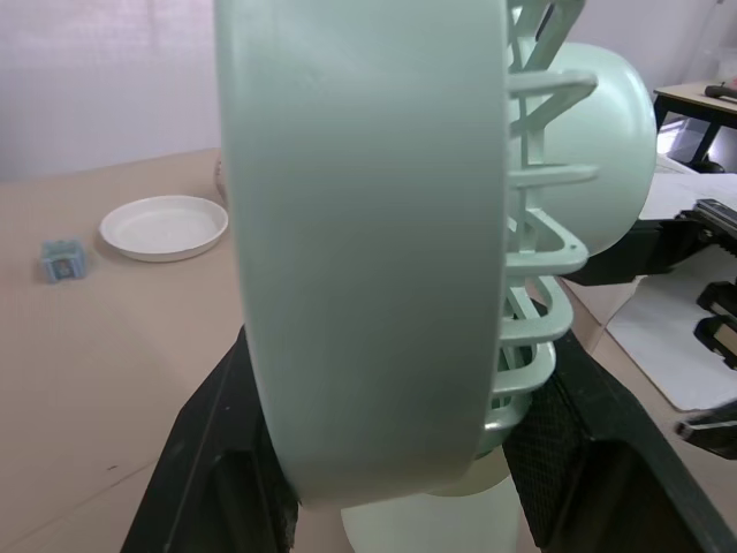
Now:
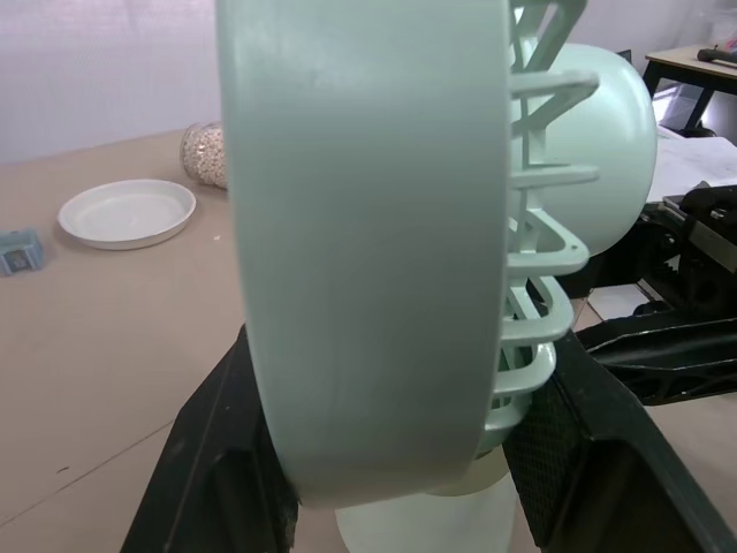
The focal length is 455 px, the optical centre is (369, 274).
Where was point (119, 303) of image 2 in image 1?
[158, 313]
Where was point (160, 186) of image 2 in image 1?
[195, 202]
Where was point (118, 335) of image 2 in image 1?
[157, 343]
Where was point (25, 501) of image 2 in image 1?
[77, 495]
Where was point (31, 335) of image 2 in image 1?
[77, 340]
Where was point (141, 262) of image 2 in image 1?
[177, 274]
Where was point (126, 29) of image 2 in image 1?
[165, 53]
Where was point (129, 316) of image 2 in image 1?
[168, 325]
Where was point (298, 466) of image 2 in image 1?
on the gripper
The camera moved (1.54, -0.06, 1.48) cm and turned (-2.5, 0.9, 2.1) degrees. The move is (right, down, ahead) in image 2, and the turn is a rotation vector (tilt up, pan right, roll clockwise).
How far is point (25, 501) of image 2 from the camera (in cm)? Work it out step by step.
In image 1: (77, 495)
Lens distortion: small
Without the rotation = (77, 495) rotated by (2.5, -0.9, -2.1) degrees = (81, 483)
Shift in x = 81 - 25 = 56 px
Pixels from centre = 81 - 369 = -288 px
Depth = (focal length * move right - pixels from centre * move ahead) / shift = (455 * 1.54 - (-288) * 1.48) / 56 = (700.7 - (-426.24)) / 56 = 1126.94 / 56 = 20.1 cm
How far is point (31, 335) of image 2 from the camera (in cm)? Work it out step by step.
In image 1: (77, 340)
Lens distortion: small
Without the rotation = (77, 340) rotated by (2.5, -0.9, -2.1) degrees = (71, 331)
Shift in x = 71 - 31 = 40 px
Pixels from centre = 71 - 369 = -298 px
Depth = (focal length * move right - pixels from centre * move ahead) / shift = (455 * 1.54 - (-298) * 1.48) / 40 = (700.7 - (-441.04)) / 40 = 1141.74 / 40 = 28.5 cm
